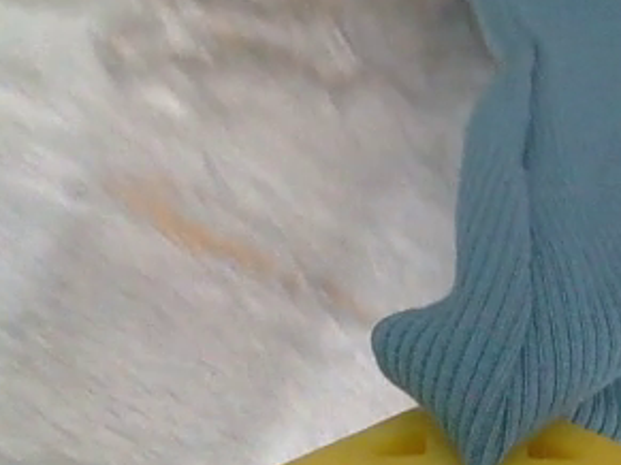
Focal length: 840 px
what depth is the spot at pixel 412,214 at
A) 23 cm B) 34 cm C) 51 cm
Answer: B
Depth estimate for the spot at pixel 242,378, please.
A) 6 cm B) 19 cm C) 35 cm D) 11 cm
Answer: C
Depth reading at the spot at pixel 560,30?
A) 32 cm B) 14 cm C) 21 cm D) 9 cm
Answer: A
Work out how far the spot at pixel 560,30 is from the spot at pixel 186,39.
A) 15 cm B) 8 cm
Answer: A
